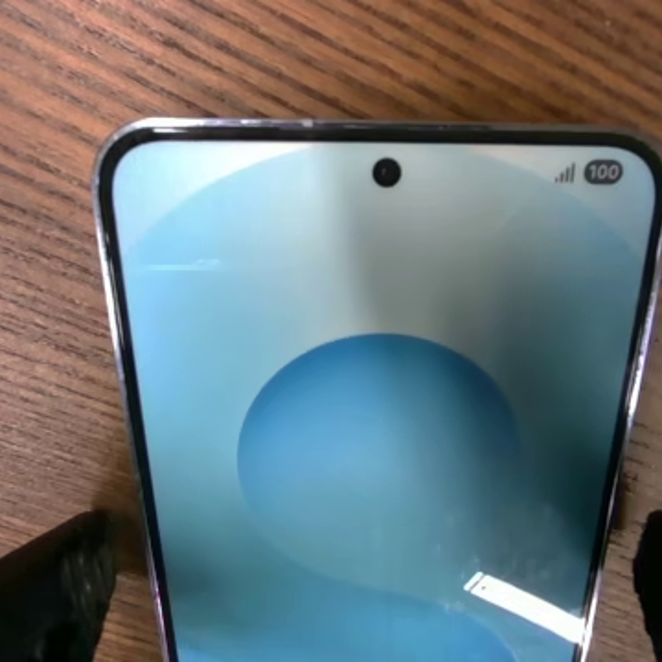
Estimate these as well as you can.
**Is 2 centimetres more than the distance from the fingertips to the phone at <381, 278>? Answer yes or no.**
No

